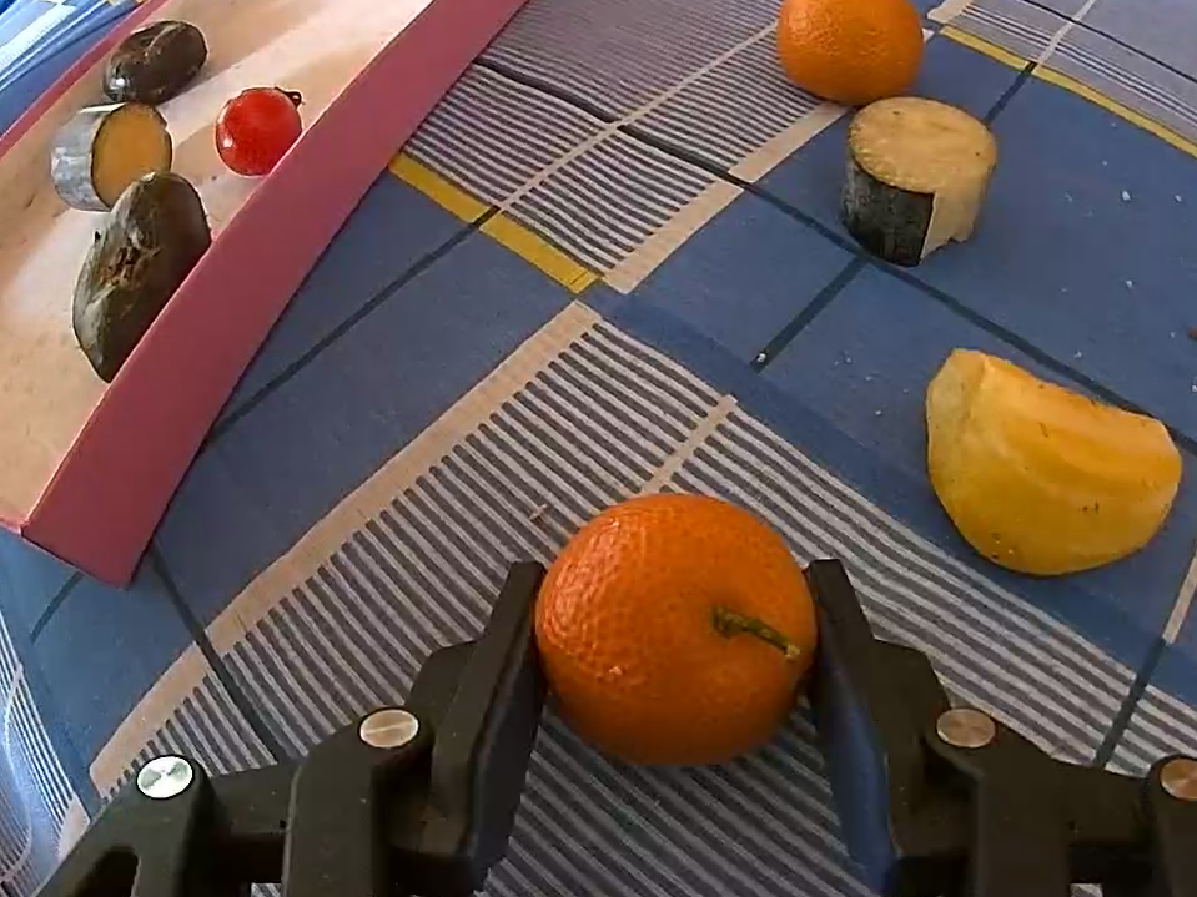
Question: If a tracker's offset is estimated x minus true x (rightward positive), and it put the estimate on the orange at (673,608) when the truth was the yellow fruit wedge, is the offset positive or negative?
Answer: negative

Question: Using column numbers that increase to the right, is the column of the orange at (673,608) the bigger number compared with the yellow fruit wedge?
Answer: no

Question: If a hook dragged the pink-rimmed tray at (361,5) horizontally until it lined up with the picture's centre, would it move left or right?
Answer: right

